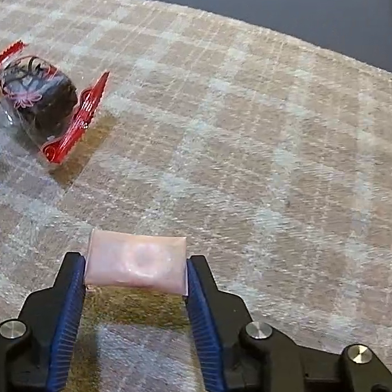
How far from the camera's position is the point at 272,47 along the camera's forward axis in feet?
0.763

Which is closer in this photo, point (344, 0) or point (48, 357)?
point (48, 357)

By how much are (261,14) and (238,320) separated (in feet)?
2.211

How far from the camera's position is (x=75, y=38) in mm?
219

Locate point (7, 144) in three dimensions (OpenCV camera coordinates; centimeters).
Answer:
(-10.0, -2.7, 16.6)

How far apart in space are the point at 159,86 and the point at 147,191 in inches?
2.86

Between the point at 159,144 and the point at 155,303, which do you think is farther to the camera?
the point at 159,144

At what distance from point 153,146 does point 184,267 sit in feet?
0.248

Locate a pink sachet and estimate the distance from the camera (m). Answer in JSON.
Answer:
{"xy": [137, 265], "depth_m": 0.117}

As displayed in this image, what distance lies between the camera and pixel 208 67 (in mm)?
212

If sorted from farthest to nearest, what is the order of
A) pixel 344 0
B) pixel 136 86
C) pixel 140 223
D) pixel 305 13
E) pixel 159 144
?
1. pixel 305 13
2. pixel 344 0
3. pixel 136 86
4. pixel 159 144
5. pixel 140 223

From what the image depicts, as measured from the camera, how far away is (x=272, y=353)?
0.244 ft

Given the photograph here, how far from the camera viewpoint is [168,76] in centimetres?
20.4

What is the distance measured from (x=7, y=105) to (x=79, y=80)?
52 mm

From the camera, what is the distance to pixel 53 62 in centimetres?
20.3

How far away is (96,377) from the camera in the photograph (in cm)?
11.4

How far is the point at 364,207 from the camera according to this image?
168mm

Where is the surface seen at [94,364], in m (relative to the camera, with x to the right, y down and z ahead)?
(-0.035, 0.064, 0.116)
